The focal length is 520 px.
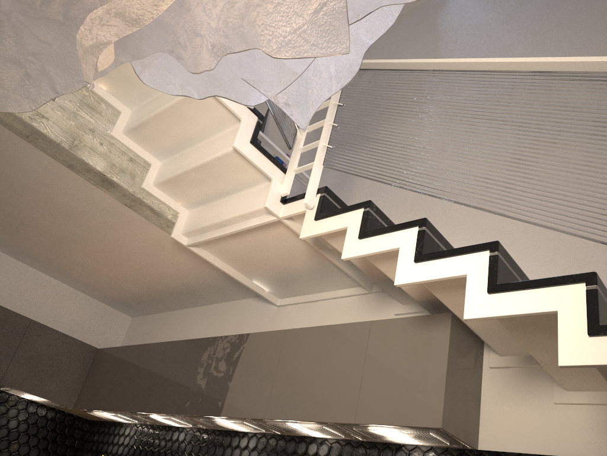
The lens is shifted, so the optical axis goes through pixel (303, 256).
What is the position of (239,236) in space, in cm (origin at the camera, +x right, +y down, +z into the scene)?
(-38, -12, 312)

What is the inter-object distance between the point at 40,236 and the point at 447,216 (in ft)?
9.66

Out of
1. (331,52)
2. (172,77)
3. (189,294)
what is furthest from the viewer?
(189,294)

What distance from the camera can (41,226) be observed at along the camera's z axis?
3.78 m

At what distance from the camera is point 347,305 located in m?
3.38

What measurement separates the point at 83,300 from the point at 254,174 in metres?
2.83

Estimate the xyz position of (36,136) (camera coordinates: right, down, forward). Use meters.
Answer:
(-1.41, -0.64, 2.77)

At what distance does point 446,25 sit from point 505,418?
3.19 meters

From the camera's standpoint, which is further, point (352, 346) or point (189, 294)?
point (189, 294)

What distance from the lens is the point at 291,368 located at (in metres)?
2.91

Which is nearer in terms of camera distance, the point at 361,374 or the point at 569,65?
the point at 569,65

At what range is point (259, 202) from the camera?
2.82 m

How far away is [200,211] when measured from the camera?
3231mm

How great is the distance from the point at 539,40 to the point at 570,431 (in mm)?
2523

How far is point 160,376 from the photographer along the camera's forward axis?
3.71 m

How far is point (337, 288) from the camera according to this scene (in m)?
3.45

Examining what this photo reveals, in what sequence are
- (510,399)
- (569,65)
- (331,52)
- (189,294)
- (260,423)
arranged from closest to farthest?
(331,52) → (569,65) → (510,399) → (260,423) → (189,294)

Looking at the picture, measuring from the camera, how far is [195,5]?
670mm

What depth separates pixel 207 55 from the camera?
0.67 meters

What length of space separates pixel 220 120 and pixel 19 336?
256 cm

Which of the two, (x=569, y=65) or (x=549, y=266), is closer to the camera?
(x=569, y=65)

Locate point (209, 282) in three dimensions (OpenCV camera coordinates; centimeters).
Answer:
(-72, 20, 401)

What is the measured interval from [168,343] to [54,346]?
3.64ft
